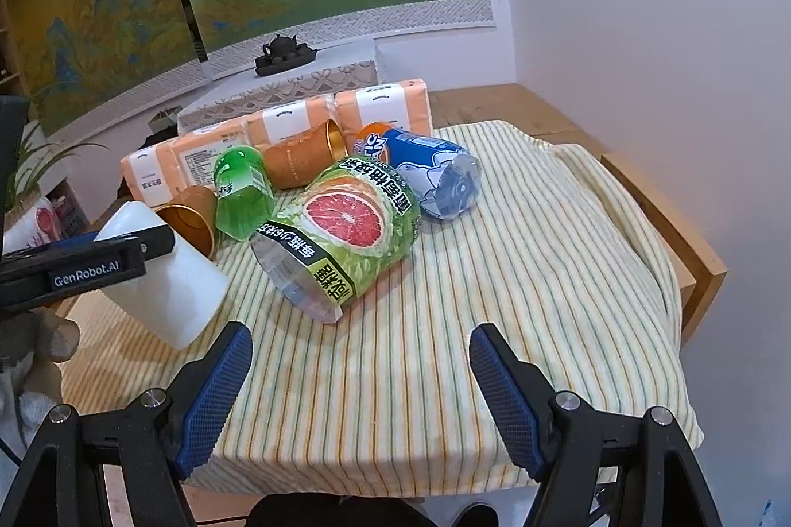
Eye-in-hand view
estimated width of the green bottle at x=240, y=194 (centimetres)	5.7
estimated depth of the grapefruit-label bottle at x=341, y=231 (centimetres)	21.3
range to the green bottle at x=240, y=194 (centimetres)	32.4
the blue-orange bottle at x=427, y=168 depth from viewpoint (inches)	11.2
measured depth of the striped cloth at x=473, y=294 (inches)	9.4
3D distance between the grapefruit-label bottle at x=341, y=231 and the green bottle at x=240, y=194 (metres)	0.155
